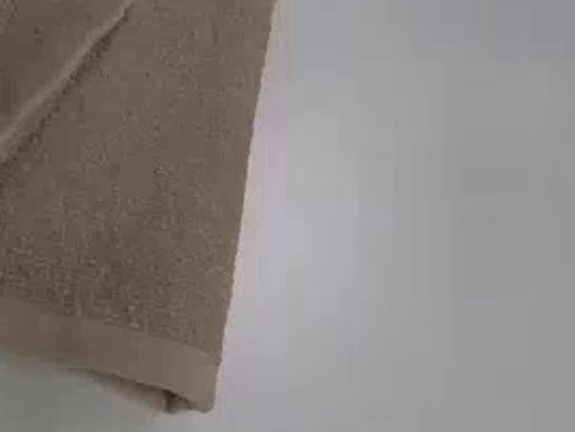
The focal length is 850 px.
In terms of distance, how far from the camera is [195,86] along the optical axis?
0.30 meters

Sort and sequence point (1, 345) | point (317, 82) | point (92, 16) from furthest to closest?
point (317, 82)
point (92, 16)
point (1, 345)

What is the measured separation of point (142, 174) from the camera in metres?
0.27

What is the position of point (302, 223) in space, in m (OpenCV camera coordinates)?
(0.006, 0.004, 0.364)

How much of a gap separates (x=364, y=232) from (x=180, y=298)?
15.2 centimetres

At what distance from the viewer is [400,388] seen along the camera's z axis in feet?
1.27

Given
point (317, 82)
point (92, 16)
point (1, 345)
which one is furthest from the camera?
point (317, 82)

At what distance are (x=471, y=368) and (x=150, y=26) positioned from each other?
0.822 ft

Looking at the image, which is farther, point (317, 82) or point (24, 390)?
point (317, 82)

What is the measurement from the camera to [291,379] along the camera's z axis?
0.33 metres

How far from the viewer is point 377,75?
0.45 metres

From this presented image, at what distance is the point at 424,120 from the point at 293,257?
0.511 feet

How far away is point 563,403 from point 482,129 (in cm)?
17.6

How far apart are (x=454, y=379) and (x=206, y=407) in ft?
0.66

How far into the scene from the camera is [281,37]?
0.39 metres

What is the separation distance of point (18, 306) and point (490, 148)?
14.38 inches

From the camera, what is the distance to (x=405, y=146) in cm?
45.0

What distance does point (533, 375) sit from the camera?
0.50 meters

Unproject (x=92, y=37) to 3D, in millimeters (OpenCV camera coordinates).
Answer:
(-63, -58, 277)

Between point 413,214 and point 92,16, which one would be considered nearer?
point 92,16

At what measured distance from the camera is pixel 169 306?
0.855ft

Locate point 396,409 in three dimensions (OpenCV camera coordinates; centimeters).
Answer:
(4.9, 8.8, 38.1)

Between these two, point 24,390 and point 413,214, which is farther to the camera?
point 413,214
